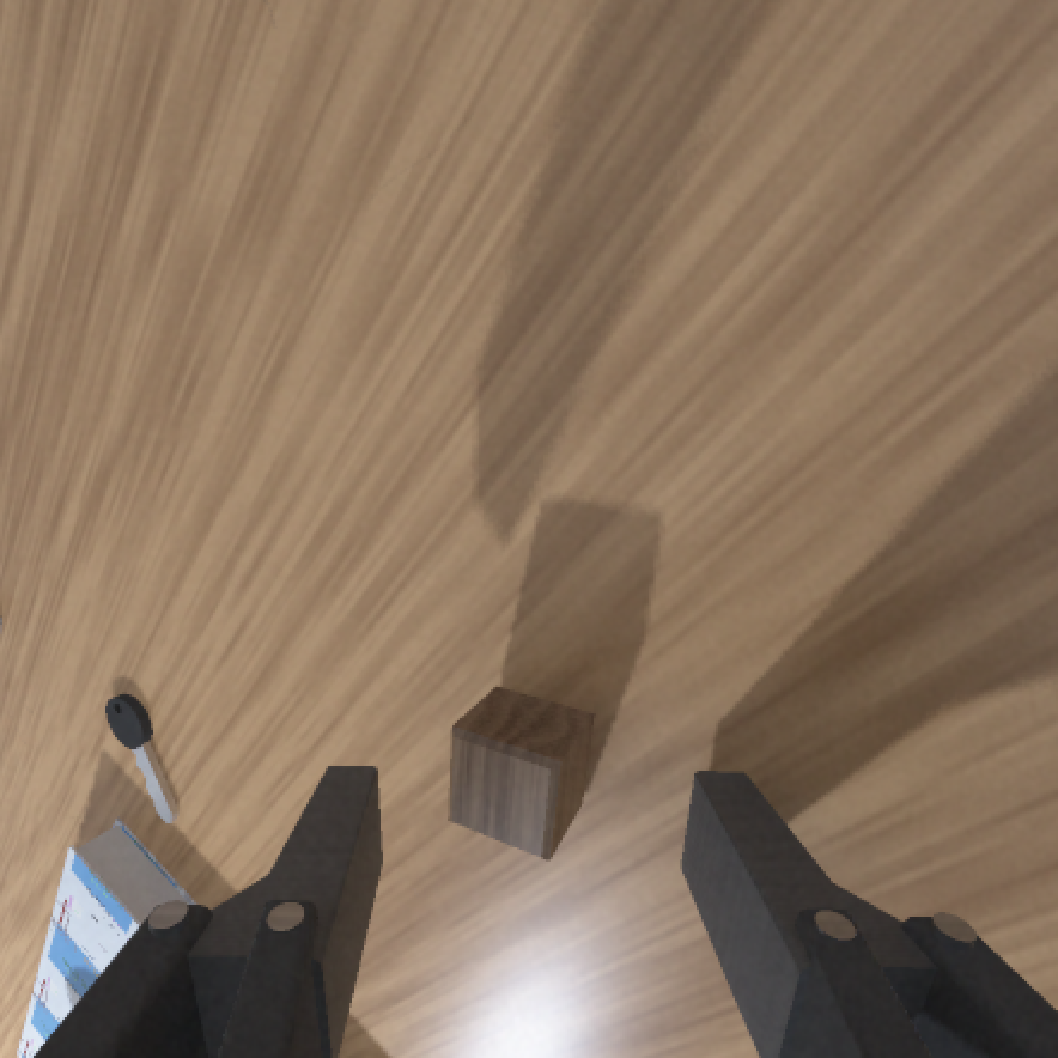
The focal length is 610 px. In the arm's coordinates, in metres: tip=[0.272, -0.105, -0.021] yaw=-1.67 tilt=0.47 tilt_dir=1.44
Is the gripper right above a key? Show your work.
Key: at (140, 738)
Going straight down, the gripper lands at: (565, 772)
Gap right in the image ≈ -0.148 m
Gap up in the image ≈ -0.031 m, after correcting for the viewing angle (in raw pixels, the point is above the landing spot)
Image right, in the arm's axes = (cos(yaw), sin(yaw)) = (cos(-1.67), sin(-1.67)) = (-0.099, -0.995)
Image up, in the arm's axes = (-sin(yaw), cos(yaw)) = (0.995, -0.099)
Move = gap right × image right + gap up × image up = -0.148 × (-0.099, -0.995) + (-0.031) × (0.995, -0.099) = (-0.016, 0.150) m
Target = tip + move = (0.272, -0.105) + (-0.016, 0.150) = (0.256, 0.045) m
Distance to move = √((-0.016)² + 0.150²) = 0.151 m
Lined up (within 0.02 m)? 0.151 ≥ 0.02, so no
